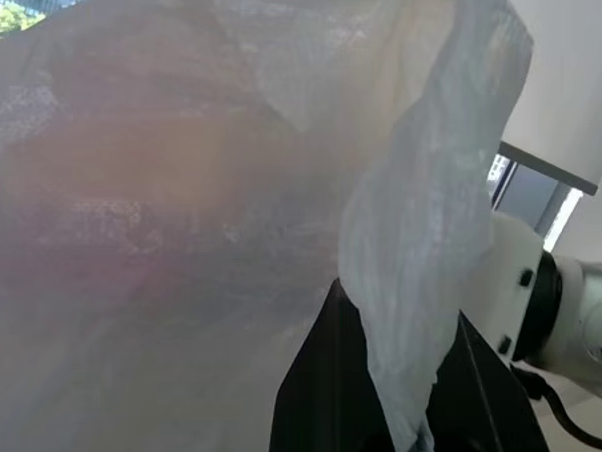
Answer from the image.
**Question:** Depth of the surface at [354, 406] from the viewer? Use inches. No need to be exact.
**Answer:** 2 inches.

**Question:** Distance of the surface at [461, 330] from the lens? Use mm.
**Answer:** 69 millimeters.

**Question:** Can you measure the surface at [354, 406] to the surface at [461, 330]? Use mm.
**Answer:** 19 millimeters.

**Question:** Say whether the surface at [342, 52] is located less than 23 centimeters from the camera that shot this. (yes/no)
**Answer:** Yes.

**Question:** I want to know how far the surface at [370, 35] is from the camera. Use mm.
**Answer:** 114 millimeters.

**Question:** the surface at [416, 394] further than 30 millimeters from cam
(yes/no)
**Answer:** Yes.

